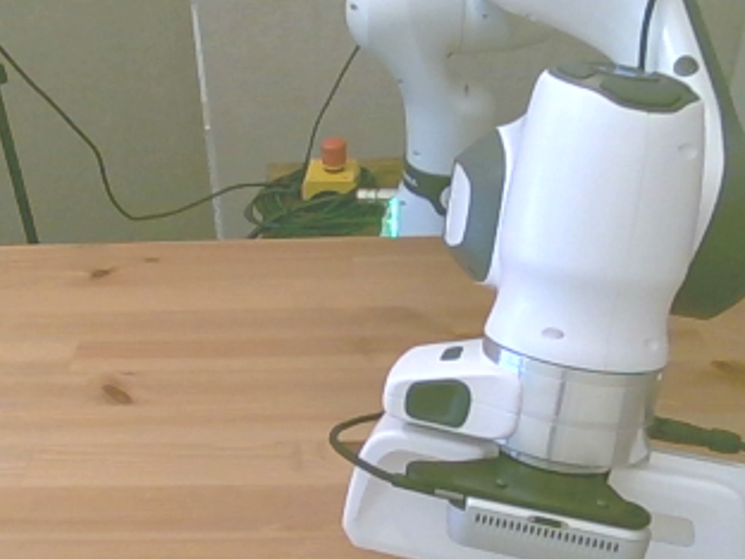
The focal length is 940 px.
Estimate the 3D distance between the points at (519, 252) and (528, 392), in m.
0.06
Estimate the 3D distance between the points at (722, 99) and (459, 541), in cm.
29.5
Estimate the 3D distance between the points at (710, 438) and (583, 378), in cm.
8.1
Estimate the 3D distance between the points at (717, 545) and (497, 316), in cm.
14.9
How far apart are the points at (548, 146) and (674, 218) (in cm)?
6.2
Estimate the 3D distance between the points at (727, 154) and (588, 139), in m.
0.15
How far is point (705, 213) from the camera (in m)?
0.49
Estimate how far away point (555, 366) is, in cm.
41.9
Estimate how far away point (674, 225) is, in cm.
40.4
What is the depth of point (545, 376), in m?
0.42
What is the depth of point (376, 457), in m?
0.47
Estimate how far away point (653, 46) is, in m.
0.56
